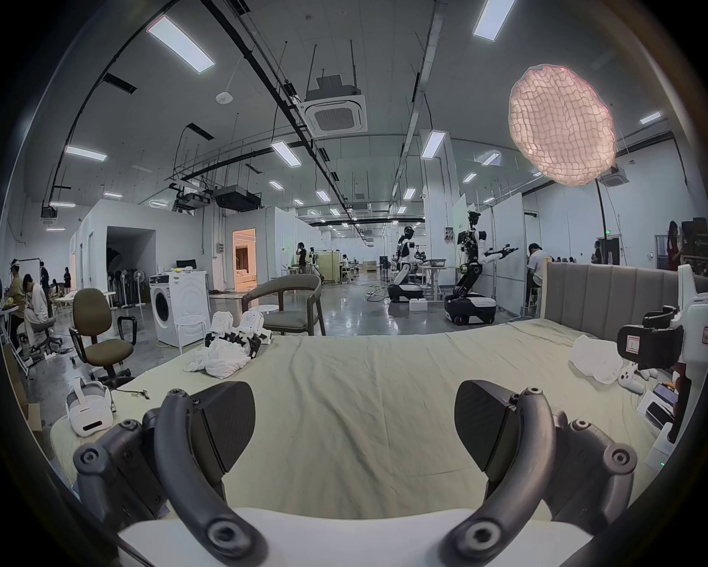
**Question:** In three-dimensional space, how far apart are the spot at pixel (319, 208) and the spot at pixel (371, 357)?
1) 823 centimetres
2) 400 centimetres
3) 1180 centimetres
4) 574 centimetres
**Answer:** 1

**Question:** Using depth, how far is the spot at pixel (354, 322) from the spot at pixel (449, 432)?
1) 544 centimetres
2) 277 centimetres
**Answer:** 2

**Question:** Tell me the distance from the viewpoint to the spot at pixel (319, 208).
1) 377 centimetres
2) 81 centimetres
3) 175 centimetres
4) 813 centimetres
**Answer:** 4

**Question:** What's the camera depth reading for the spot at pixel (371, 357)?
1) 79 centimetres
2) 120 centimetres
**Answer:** 1

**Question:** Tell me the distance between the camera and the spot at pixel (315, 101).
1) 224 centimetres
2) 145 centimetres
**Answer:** 1

